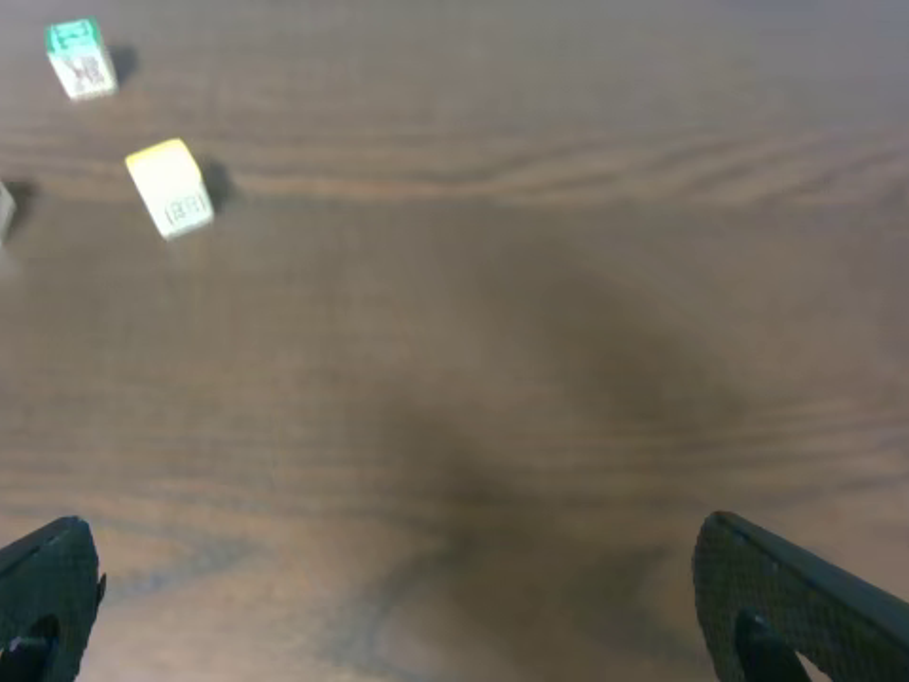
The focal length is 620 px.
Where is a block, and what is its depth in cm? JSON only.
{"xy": [161, 167], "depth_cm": 30.2}
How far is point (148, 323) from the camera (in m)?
0.291
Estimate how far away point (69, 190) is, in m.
0.337
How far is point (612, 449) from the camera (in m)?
0.259
